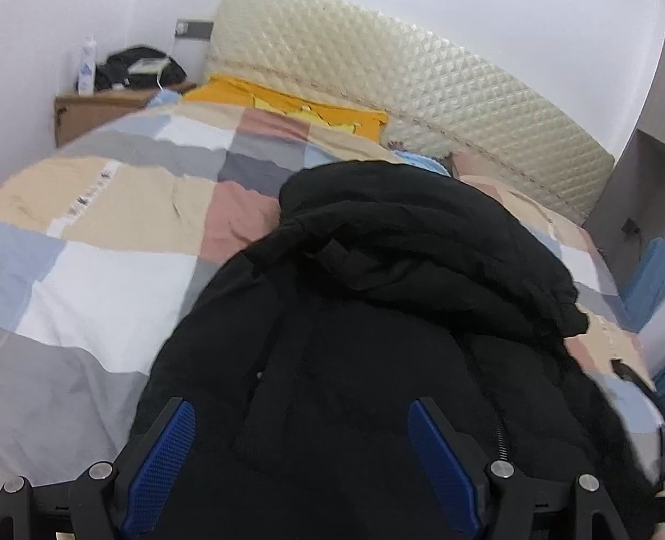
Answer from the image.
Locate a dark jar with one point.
This image doesn't seem to have a dark jar in it.
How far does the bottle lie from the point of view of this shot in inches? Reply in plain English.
The scene depth at the bottle is 28.8 inches.
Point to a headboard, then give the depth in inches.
<415, 90>, 42.1 inches
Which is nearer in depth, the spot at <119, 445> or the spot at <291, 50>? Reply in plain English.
In the comparison between the spot at <119, 445> and the spot at <291, 50>, the closer to the camera is the spot at <119, 445>.
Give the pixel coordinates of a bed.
<36, 323>
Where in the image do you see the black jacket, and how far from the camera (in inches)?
<389, 367>, 10.9 inches
